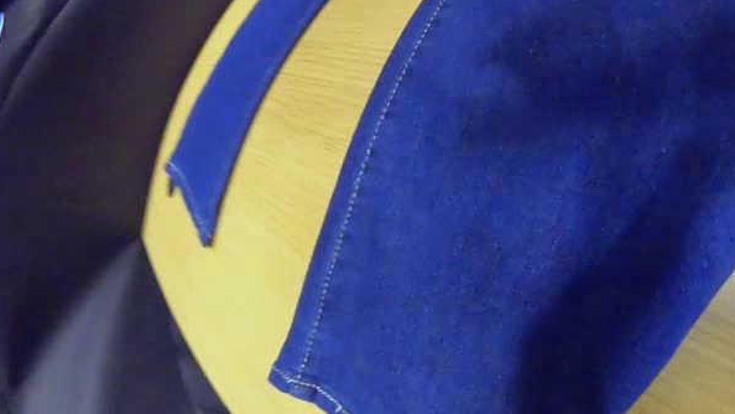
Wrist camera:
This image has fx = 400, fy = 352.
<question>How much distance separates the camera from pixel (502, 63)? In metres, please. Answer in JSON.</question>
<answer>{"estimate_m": 0.137}</answer>
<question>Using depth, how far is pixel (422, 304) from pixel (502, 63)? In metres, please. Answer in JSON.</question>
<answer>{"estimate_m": 0.110}</answer>
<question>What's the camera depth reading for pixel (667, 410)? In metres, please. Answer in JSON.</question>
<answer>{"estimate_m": 0.077}</answer>
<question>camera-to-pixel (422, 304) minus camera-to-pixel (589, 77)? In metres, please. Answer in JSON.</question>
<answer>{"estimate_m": 0.036}</answer>
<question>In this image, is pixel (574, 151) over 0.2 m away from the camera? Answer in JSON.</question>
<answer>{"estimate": false}</answer>
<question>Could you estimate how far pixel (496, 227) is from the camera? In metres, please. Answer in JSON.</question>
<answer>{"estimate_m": 0.130}</answer>
